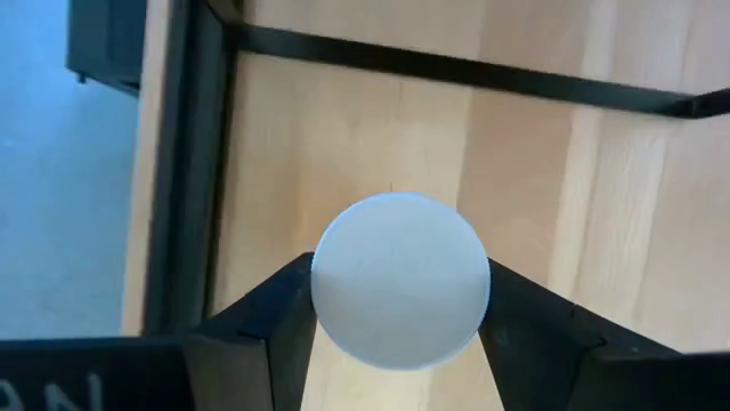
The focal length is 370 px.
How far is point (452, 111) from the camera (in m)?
0.158
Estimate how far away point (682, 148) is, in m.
0.167
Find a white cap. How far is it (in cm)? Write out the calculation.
Position in the image: (402, 262)
Edges: (311, 281), (489, 281)
Size in pixels = 489 − 311 = 178 px
True size ≈ 4.3 cm
Depth = focal length × true size / size in pixels = 370 × 4.3 / 178 = 8.9 cm
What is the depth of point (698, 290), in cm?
17.1
